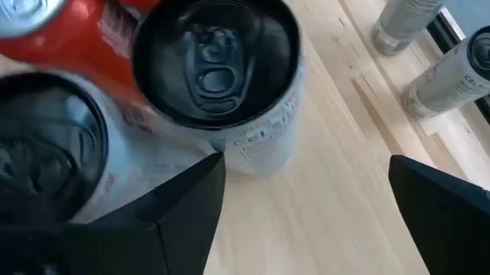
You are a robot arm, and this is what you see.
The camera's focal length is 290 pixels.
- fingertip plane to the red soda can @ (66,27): 4.9 centimeters
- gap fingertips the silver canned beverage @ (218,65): 5.1 centimeters
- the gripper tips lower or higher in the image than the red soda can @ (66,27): lower
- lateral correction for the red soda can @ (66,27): left
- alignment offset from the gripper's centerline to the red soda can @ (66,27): 11.9 centimeters to the left, 4.8 centimeters up
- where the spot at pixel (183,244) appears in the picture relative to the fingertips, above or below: below
